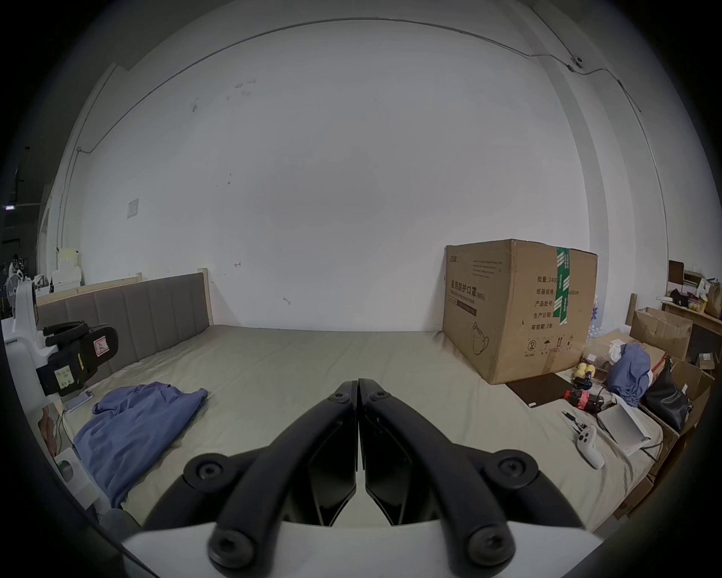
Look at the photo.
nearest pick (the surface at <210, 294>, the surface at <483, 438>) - the surface at <483, 438>
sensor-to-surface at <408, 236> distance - 113.8 centimeters
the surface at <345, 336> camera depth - 110.9 centimeters
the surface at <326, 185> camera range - 110.5 centimeters
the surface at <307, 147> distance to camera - 106.7 centimeters
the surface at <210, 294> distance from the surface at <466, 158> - 186.2 centimeters
